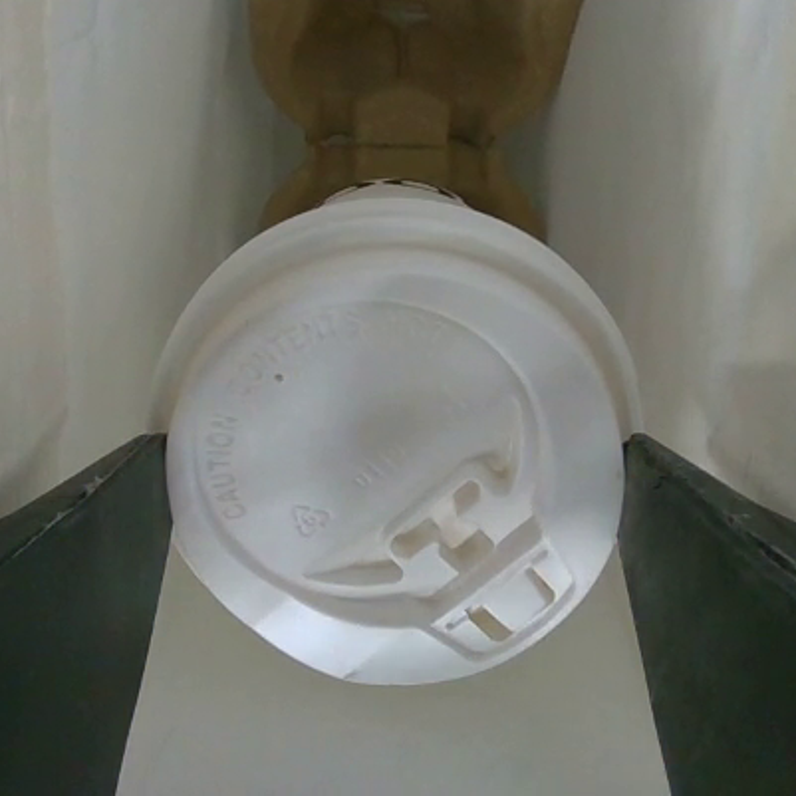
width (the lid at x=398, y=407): 8 centimeters
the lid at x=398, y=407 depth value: 14 centimeters
